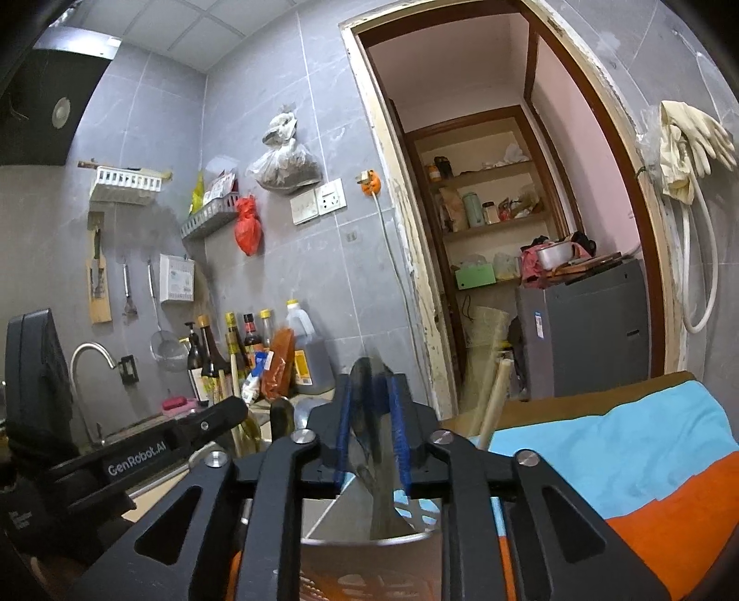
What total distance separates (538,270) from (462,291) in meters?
0.629

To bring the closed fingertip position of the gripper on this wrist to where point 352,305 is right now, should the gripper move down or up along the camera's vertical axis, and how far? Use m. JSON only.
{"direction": "up", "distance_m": 0.045}

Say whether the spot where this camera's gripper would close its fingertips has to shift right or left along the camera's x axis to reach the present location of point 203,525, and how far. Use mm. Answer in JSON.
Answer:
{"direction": "left", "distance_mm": 39}

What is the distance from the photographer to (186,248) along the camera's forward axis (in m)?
0.883

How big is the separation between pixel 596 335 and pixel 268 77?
158.2 cm

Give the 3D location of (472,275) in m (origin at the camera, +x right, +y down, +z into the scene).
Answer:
(0.664, -0.208, 1.693)

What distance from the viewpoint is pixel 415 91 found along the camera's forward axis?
1614 millimetres

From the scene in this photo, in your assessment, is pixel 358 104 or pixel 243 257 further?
pixel 243 257

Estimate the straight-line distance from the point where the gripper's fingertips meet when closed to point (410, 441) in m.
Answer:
0.051

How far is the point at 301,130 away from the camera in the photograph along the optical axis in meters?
0.746

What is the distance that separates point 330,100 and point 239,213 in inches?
18.00

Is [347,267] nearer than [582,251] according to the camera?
Yes

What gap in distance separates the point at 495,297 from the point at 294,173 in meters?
1.526

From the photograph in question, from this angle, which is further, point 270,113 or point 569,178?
point 569,178

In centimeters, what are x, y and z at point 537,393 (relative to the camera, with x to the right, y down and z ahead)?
(78.5, 38.9, 109.5)

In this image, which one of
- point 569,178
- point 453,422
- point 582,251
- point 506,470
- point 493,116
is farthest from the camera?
point 493,116

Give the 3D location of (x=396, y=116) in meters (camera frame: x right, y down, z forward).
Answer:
(0.168, -1.061, 1.302)

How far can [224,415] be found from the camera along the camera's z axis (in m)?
0.150

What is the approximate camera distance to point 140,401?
618 millimetres

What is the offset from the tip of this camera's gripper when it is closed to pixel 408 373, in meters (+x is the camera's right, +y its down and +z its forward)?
(0.106, 0.128, 0.574)

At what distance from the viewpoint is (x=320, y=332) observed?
786 mm

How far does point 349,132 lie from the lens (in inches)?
27.25

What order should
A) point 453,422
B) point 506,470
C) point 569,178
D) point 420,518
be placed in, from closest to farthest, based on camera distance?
1. point 506,470
2. point 420,518
3. point 453,422
4. point 569,178

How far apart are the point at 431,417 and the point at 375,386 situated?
0.033 metres

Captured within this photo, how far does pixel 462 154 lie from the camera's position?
5.874 ft

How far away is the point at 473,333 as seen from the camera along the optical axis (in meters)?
1.754

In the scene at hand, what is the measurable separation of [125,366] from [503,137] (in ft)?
8.096
